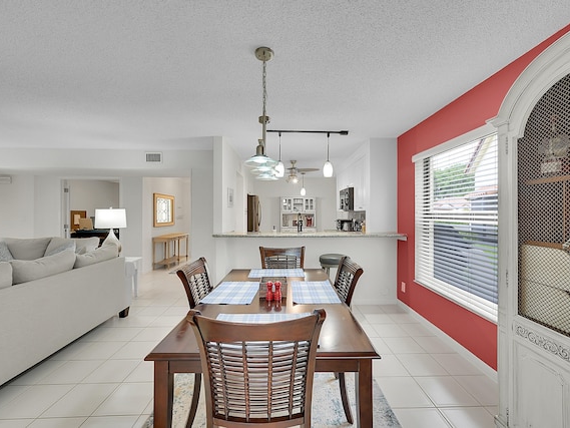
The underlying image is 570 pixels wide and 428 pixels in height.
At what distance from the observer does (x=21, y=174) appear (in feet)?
20.5

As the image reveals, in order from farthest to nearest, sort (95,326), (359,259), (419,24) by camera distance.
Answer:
(359,259)
(95,326)
(419,24)

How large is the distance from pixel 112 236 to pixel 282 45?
12.3 ft

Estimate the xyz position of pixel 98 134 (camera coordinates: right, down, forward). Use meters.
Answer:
(-2.60, -1.11, 4.46)

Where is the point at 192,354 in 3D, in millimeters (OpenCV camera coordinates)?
(-363, 553, 1251)

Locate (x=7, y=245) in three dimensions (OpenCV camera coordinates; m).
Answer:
(-3.46, 0.39, 4.00)

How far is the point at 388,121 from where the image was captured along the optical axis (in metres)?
3.74

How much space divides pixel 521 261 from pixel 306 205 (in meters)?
7.51

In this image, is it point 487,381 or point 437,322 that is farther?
point 437,322

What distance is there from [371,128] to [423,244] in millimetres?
1589

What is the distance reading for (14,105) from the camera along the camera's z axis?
331cm

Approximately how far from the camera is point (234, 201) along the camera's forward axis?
210 inches

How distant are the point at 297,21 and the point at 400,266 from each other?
11.5ft

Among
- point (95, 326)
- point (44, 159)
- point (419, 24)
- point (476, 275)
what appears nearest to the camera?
point (419, 24)

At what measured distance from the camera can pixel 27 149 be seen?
5372 mm

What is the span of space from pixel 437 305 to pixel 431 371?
37.1 inches

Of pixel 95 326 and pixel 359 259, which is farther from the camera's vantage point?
pixel 359 259

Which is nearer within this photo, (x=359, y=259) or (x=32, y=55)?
(x=32, y=55)

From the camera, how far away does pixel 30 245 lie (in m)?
4.02

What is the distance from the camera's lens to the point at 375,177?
451cm

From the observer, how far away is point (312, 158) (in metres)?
6.42

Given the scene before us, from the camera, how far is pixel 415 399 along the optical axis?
220 cm

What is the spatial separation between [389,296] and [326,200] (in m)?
4.93
